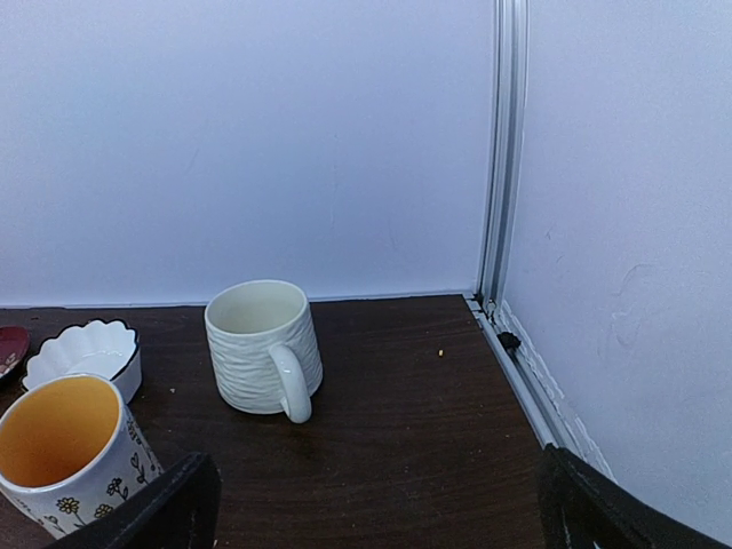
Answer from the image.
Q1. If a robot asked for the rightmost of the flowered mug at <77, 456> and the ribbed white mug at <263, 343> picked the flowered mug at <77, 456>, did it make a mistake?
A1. yes

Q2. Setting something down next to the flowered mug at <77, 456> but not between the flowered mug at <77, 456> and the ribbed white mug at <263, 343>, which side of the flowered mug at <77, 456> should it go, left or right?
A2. left

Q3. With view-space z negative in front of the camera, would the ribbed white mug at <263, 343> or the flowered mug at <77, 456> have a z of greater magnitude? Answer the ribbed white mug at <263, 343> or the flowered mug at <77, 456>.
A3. the ribbed white mug

